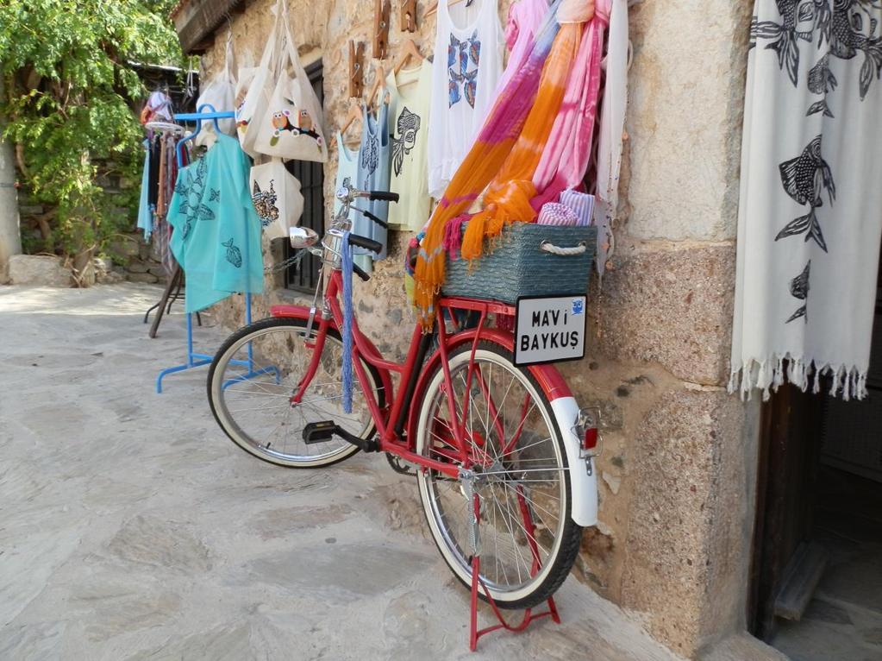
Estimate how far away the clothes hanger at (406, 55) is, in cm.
279.5
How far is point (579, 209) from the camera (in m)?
1.67
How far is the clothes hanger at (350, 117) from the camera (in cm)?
336.7
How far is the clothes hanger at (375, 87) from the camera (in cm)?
309.8
